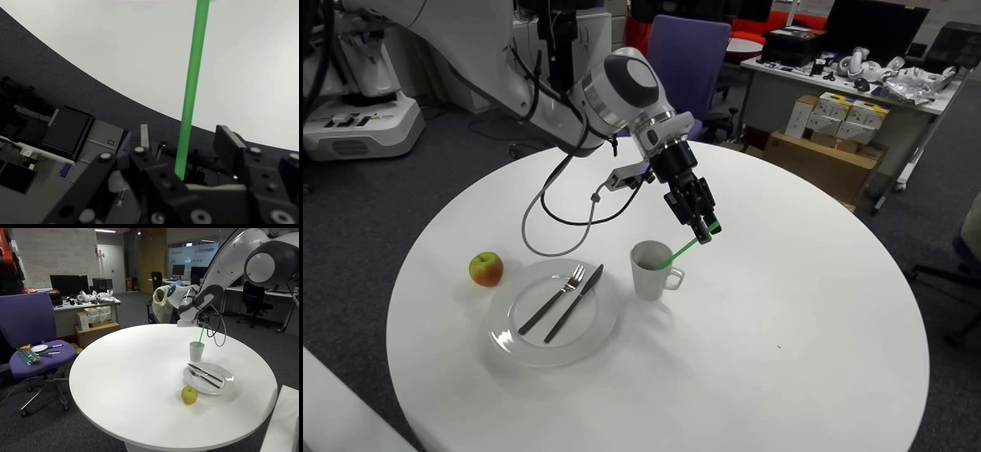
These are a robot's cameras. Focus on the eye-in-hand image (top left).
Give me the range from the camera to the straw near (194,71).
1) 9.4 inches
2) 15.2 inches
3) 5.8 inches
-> 3
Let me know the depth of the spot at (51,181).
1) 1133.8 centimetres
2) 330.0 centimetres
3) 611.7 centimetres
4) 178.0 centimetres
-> 2
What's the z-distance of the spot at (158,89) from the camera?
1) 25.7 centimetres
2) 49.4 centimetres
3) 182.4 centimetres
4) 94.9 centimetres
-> 2
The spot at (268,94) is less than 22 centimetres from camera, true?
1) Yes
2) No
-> 2
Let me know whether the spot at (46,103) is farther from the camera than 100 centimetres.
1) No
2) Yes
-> 2
